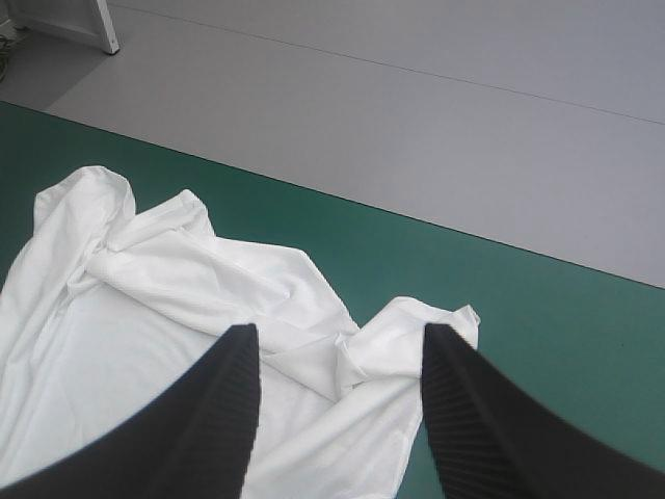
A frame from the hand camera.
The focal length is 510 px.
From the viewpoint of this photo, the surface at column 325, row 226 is 28.2 in away.
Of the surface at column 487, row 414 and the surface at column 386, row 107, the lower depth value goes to the surface at column 487, row 414.
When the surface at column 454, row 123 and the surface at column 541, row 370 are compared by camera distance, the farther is the surface at column 454, row 123.
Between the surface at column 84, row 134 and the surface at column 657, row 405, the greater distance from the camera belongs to the surface at column 84, row 134.
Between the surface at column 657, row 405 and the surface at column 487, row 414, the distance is 23.6 in.
